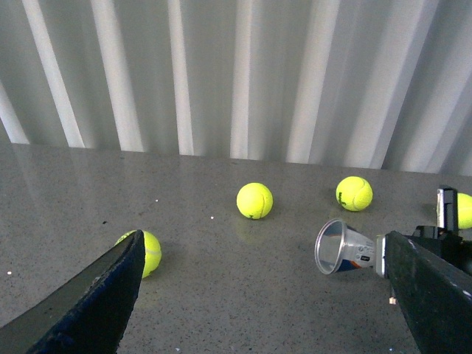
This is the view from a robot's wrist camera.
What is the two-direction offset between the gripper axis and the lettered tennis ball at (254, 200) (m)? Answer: right: 0.026; down: 0.225
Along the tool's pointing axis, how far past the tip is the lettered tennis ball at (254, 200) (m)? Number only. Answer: 0.363
